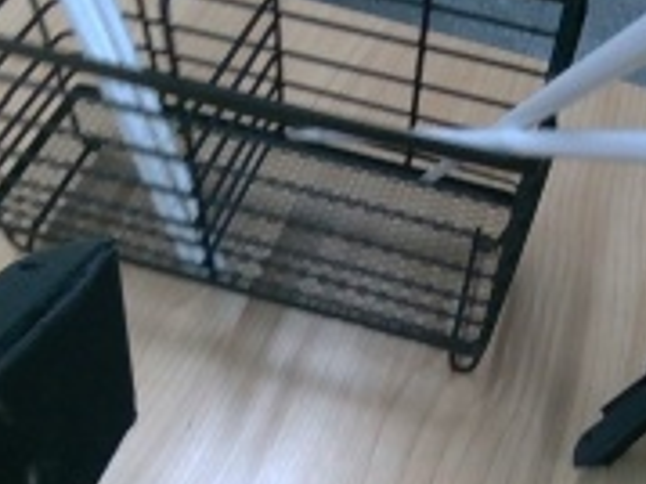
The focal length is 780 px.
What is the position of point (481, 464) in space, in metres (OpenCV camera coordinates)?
(0.059, 0.083, 0.283)

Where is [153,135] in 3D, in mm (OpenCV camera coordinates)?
(-59, -37, 286)

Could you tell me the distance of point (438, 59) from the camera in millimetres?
416

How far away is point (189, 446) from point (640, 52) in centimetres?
21.8

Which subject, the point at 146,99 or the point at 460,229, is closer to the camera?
the point at 146,99

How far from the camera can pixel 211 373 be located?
30.8cm

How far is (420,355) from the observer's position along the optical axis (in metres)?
0.311

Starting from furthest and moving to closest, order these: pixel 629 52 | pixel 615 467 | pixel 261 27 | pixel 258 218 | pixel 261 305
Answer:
pixel 261 27 > pixel 258 218 > pixel 261 305 > pixel 615 467 > pixel 629 52

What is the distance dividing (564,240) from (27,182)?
234mm

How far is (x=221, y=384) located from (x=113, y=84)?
117 millimetres

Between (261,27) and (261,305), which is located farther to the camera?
(261,27)

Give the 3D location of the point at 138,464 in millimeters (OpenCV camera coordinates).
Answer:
(-67, 81, 287)

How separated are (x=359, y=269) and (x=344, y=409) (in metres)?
0.064

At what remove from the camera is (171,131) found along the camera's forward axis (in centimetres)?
28.9

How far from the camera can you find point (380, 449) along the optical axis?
28.8 cm

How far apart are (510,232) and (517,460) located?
3.76 inches

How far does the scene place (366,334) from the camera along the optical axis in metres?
0.318

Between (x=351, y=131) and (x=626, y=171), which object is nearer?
(x=351, y=131)

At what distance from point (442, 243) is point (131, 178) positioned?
138 millimetres

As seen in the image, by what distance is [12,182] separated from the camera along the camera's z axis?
32.9 cm

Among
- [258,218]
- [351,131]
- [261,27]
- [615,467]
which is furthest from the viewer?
[261,27]

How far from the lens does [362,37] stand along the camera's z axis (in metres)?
0.425

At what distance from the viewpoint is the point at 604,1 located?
4.640ft
